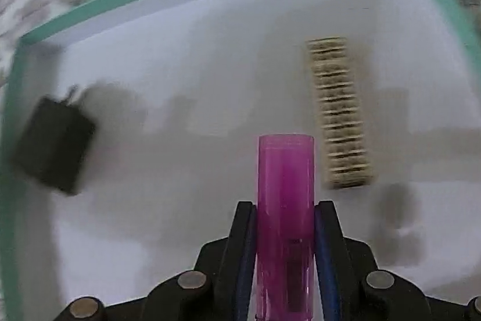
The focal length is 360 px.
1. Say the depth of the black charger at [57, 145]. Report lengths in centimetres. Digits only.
17.3
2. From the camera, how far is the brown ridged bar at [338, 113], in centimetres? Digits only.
17.6
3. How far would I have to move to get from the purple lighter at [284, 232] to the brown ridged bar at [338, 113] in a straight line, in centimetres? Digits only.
7.9
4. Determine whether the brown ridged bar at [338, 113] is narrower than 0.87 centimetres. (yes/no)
No
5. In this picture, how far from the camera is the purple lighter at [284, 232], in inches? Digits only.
4.4
